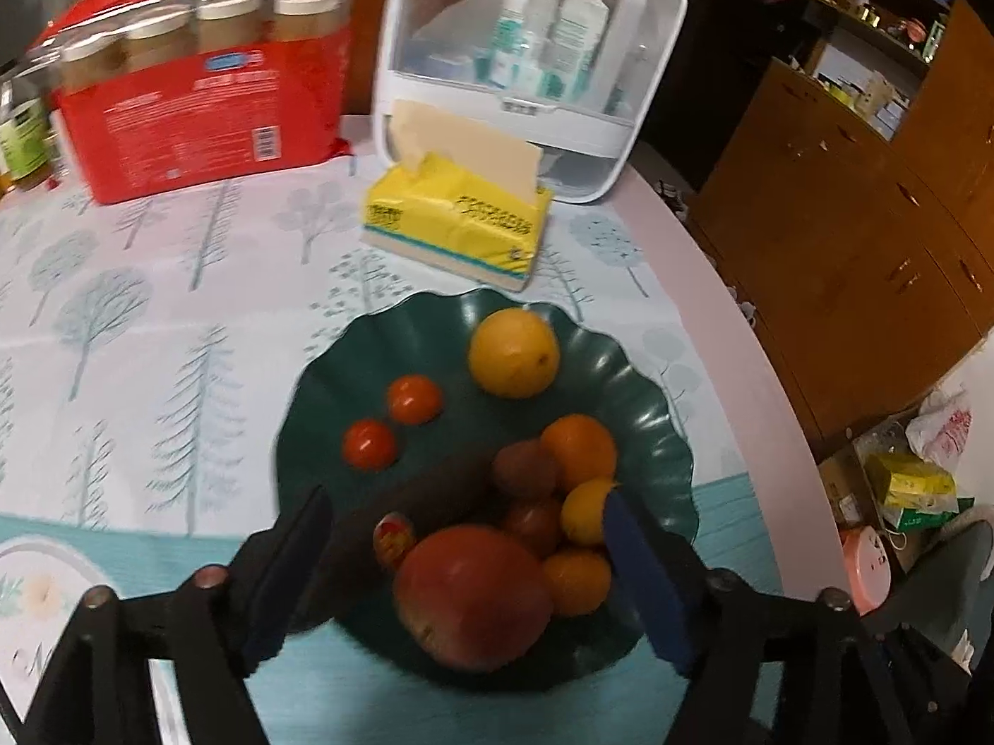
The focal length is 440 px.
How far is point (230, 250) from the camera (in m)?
0.309
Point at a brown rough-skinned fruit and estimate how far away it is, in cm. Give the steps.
Pixel: (525, 471)
Edge pixels: (492, 469), (558, 469)
Apparent span = 558 - 492 = 66 px
Actual span ~ 3.3 cm
Distance = focal length * actual span / apparent span = 440 * 3.3 / 66 = 22.0 cm
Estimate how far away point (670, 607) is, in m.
0.068
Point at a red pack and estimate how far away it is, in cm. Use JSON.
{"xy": [183, 80], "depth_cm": 24.5}
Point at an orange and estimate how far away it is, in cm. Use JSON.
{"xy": [579, 576], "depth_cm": 18.4}
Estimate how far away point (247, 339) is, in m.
0.267
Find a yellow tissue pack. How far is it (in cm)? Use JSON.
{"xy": [442, 216], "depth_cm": 29.9}
